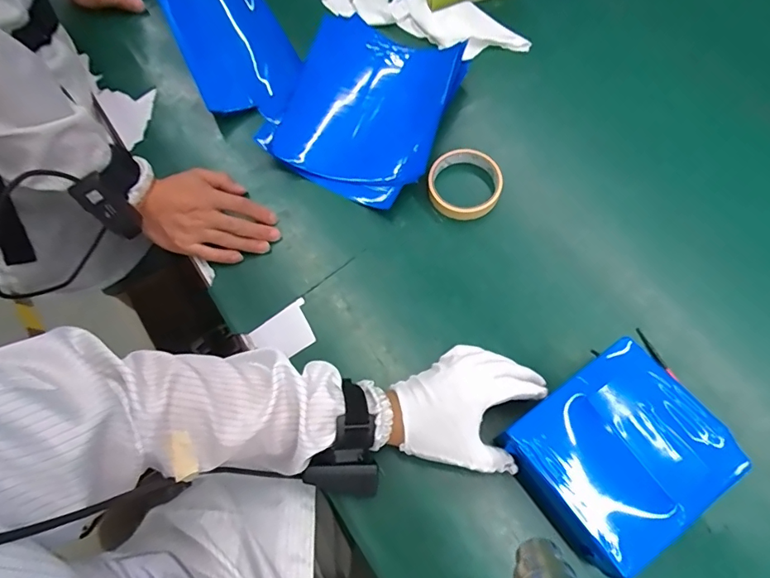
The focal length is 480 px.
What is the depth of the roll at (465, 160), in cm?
57.9
